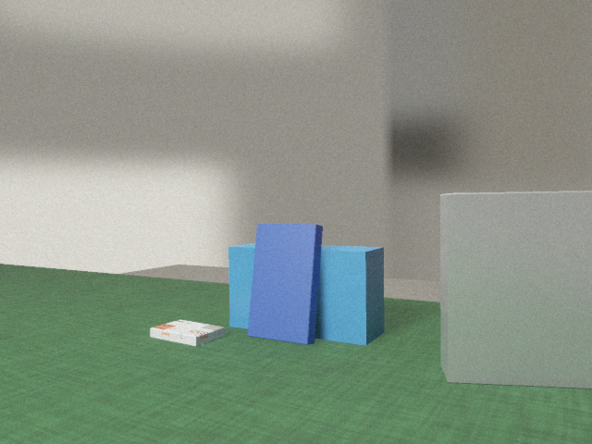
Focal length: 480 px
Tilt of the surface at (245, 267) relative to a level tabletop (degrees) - 90°
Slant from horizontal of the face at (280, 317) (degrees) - 79°
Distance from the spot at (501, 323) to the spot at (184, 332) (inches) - 9.1in
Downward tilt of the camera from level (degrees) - 2°
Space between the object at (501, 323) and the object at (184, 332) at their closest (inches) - 6.8in
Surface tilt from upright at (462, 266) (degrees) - 0°
